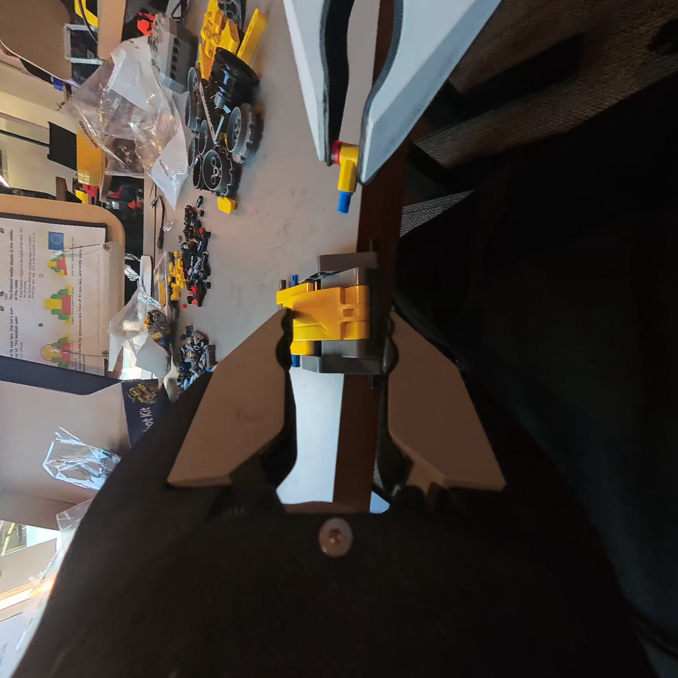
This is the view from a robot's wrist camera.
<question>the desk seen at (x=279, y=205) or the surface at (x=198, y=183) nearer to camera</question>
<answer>That would be the desk seen at (x=279, y=205).</answer>
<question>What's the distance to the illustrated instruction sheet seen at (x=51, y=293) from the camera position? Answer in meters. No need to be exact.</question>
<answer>0.50 meters, roughly.</answer>
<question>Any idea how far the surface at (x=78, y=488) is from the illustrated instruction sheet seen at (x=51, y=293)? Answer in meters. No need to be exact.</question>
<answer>About 0.37 meters apart.</answer>
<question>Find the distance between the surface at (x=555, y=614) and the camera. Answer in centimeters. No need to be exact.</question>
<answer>I'd estimate 4 centimeters.</answer>
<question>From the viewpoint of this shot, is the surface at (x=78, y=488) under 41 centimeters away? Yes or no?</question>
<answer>No</answer>
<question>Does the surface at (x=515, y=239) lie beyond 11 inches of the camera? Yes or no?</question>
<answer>No</answer>
